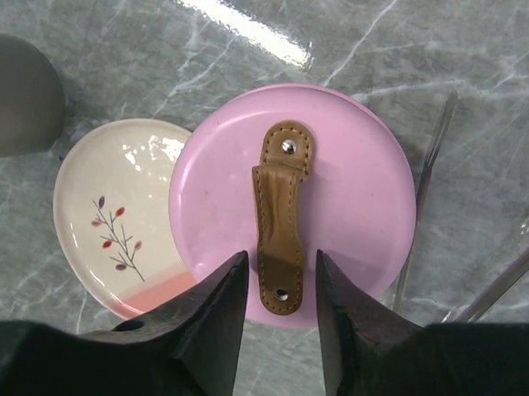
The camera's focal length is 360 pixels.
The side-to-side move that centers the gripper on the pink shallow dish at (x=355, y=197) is 1.1 inches to the right.
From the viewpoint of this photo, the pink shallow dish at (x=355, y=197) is 5.4 inches away.
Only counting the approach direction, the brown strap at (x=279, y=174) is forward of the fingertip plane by 0.5 inches.
